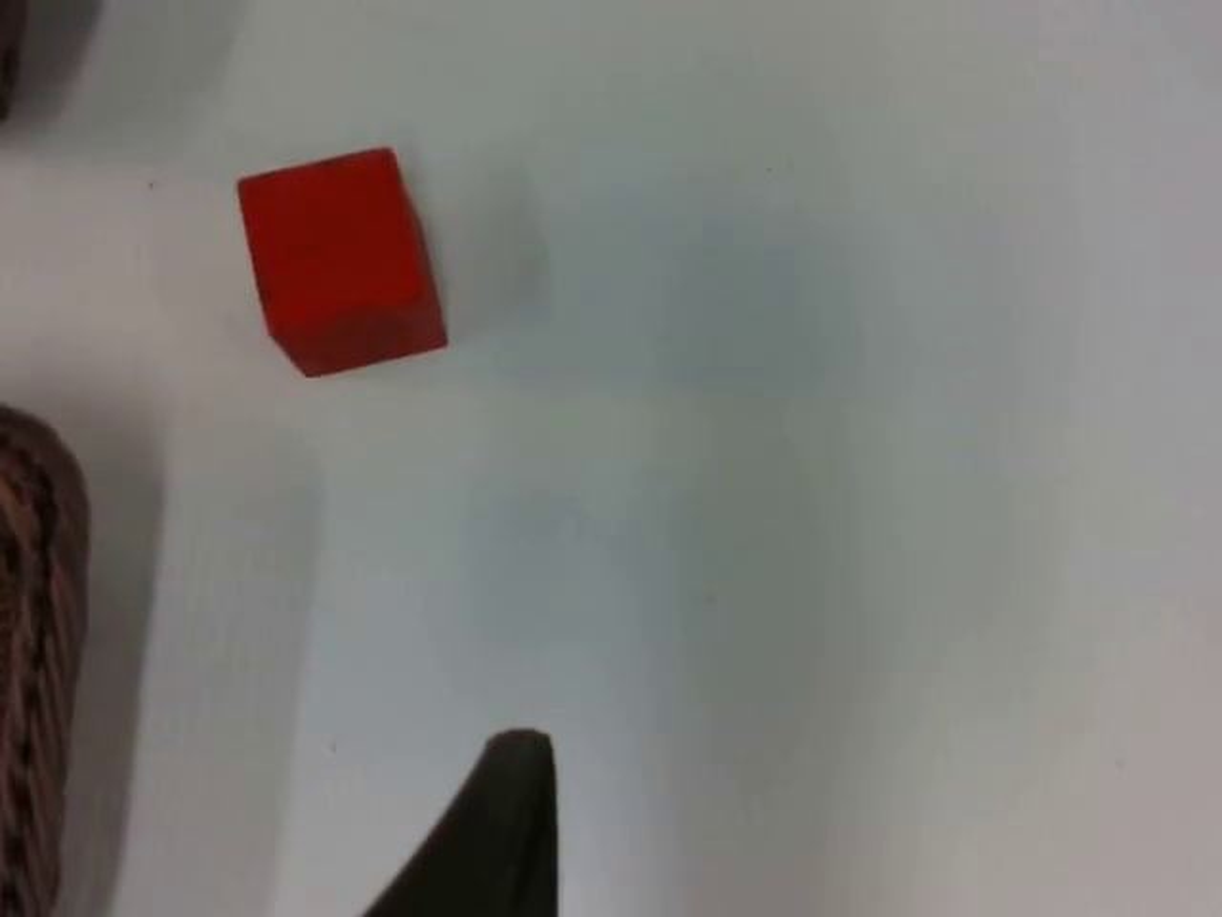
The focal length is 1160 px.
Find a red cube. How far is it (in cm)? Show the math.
Position in the image: (333, 228)
Endpoints: (318, 163), (364, 364)
Size in the image = √((364 − 318)² + (364 − 163)²) = 206 px
True size ≈ 6.4 cm
Distance from the camera = focal length × true size ÷ size in the image = 1160 × 6.4 ÷ 206 = 36.0 cm
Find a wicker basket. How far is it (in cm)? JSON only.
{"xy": [44, 511], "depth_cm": 31.2}
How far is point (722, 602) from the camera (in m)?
0.37
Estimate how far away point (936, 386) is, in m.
0.39
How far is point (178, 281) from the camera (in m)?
0.40
